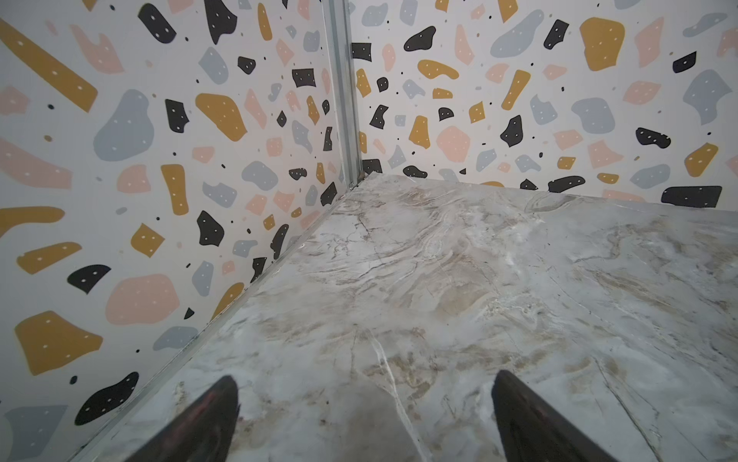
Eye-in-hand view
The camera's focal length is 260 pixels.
Prompt: Camera-to-point at (620,288) range?
Response: Close to 25.8 cm.

Prompt: Estimate the camera's range to the point at (643,27).
Response: That's 30.7 cm.

Prompt: So how far away from us is the point at (627,424) in this picture?
Response: Approximately 17.3 cm.

Prompt: Estimate the distance from the camera to the point at (425,156).
Response: Maybe 49.5 cm.

